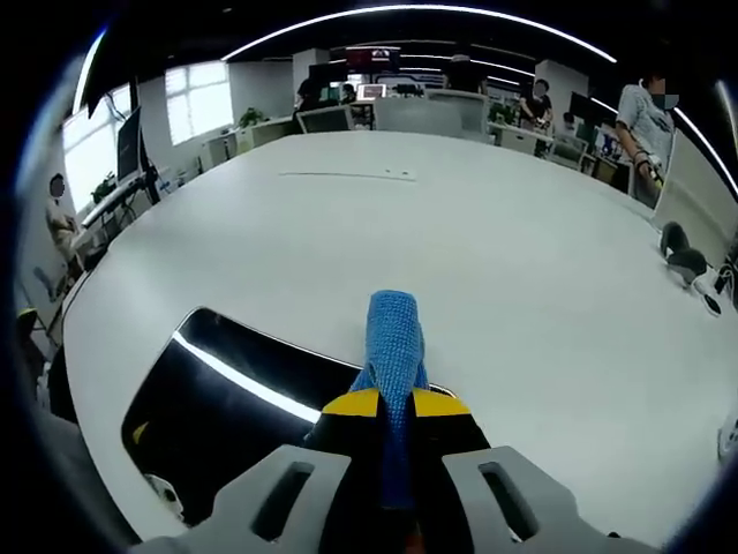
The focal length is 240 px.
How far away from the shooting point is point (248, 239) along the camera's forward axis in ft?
0.869

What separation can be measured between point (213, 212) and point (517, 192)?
556 millimetres

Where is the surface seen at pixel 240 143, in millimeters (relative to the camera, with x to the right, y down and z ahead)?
(-2276, -2182, 2936)

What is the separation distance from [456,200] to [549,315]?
227mm

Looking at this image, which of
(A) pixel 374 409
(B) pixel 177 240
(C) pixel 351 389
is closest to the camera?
(A) pixel 374 409

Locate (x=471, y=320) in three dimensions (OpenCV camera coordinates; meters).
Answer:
(0.067, 0.030, 0.174)

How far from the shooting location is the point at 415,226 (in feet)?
0.903

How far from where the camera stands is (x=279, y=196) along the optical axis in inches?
14.31

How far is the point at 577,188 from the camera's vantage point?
1.594 feet

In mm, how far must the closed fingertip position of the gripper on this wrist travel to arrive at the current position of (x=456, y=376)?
38

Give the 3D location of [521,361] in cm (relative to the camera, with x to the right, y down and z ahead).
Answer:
(9.7, 5.7, 14.4)

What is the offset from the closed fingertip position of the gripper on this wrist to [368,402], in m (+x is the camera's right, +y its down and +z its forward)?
(-0.017, -0.007, -0.040)

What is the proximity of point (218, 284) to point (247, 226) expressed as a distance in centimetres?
11.7

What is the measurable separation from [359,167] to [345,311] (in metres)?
0.376

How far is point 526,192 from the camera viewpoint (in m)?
0.396

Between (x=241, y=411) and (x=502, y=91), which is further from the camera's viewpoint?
(x=502, y=91)

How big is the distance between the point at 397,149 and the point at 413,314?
622mm

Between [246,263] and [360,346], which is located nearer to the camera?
[360,346]

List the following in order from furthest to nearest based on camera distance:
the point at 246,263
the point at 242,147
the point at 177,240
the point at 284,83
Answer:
the point at 284,83
the point at 242,147
the point at 177,240
the point at 246,263

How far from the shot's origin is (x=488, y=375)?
0.139m

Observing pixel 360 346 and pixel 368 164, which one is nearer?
pixel 360 346

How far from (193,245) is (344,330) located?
0.276 metres

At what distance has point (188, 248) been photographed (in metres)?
0.260

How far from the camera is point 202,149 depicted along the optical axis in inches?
122.80

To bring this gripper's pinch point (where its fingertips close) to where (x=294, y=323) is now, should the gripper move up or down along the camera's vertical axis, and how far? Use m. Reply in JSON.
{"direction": "up", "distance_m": 0.023}

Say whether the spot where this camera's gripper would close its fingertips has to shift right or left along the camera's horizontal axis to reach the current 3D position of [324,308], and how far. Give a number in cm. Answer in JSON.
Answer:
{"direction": "left", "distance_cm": 5.7}

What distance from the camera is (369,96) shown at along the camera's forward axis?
219.9 cm
